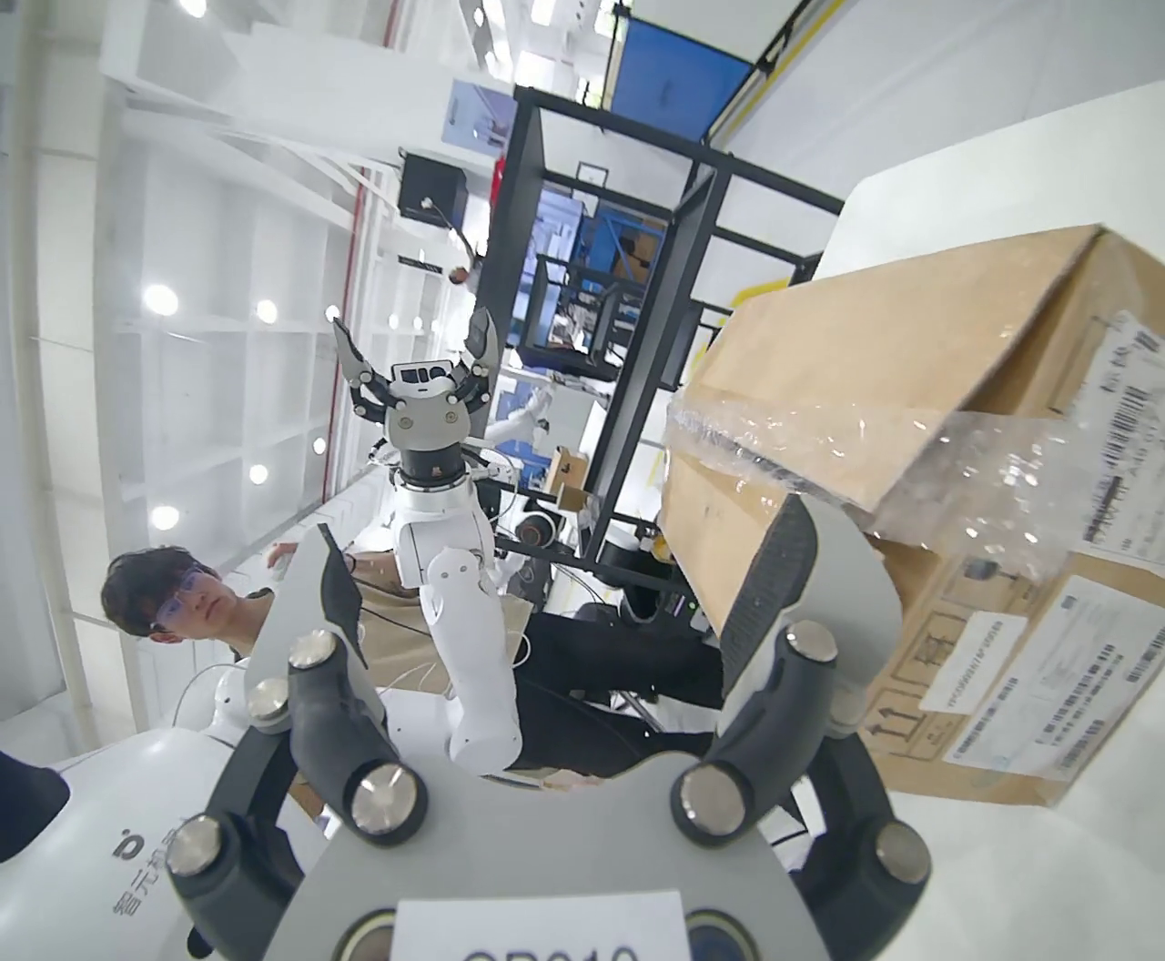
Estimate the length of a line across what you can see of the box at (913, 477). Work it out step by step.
Physical span ≈ 25.3 cm
Endpoints: (913, 259), (913, 792)
Span in the image = 792 − 259 = 533 px
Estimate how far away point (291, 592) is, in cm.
9.2
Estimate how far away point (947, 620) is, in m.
0.17
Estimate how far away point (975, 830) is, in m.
0.25
